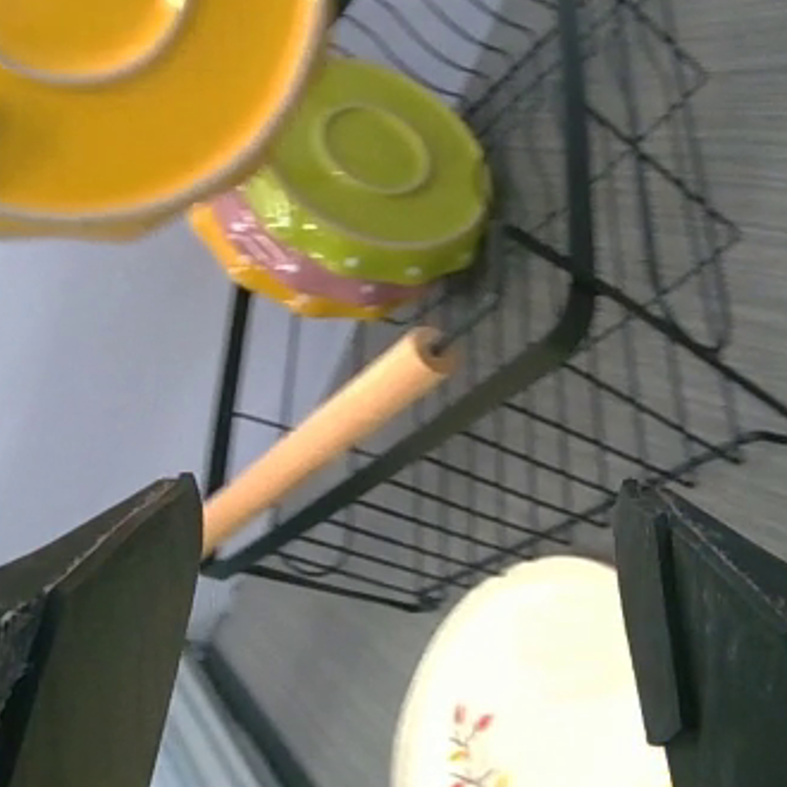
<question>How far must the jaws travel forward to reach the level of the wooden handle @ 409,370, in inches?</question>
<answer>About 4.6 inches</answer>
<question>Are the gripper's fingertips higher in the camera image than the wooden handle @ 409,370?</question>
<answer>No</answer>
